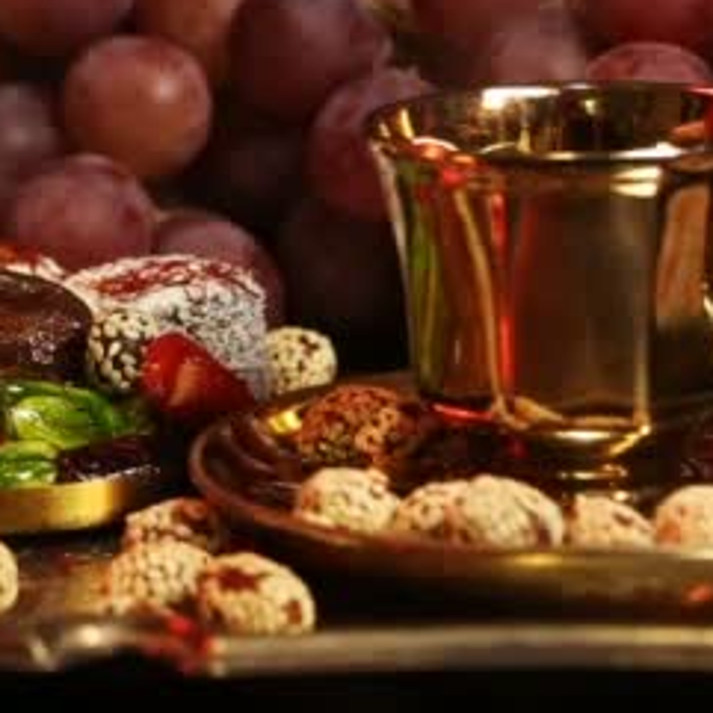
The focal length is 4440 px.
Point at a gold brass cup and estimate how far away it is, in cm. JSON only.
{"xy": [599, 261], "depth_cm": 66.3}
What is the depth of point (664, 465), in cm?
68.3
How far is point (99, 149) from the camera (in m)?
0.838
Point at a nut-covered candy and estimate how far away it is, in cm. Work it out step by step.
Location: (190, 306)
Edges: (81, 270), (264, 338)
Size in pixels = √((264 − 81)² + (338 − 270)²) = 195 px
Actual size ≈ 3.3 cm
Distance = focal length × actual size ÷ size in pixels = 4440 × 3.3 ÷ 195 = 75.1 cm
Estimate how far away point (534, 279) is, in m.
0.667
